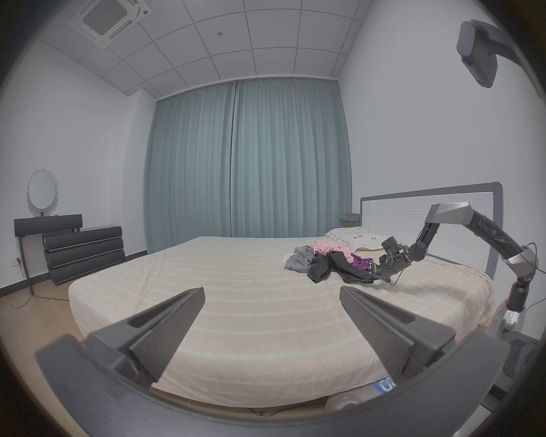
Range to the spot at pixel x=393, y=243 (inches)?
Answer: Roughly 17.0 in from the viewpoint.
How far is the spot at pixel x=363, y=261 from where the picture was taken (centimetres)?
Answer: Estimated at 73.0 cm.
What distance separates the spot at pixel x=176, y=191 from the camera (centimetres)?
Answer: Looks like 200.5 cm.
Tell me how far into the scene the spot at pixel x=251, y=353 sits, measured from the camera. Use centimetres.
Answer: Somewhere near 26.3 cm.
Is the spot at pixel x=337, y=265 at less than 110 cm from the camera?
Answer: yes
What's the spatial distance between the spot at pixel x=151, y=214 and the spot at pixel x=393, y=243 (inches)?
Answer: Roughly 115.6 in.
